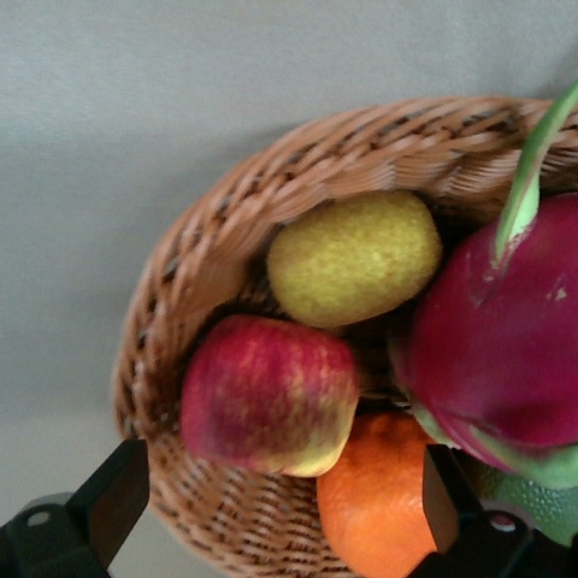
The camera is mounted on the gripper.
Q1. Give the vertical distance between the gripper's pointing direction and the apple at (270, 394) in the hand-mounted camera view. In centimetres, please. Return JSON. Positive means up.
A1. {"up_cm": 2.6}

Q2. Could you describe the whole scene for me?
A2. A woven wicker basket sits on a plain pale grey surface, seen from above and partly cut off by the frame. Inside are a red and yellow apple, an oval yellow-green fruit, an orange citrus-like fruit, a large magenta dragon fruit and part of a bumpy green item. Two black gripper fingers reach in from the bottom of the view.

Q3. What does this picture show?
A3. It shows a wicker basket of assorted colourful fruit on a light grey surface, with a black gripper at the bottom edge.

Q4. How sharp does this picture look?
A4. Slightly soft and grainy

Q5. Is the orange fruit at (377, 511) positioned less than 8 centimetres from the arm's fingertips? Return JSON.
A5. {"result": true}

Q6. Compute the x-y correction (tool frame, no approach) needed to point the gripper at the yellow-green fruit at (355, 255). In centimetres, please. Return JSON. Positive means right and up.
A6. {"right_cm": 2.4, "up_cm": 7.5}

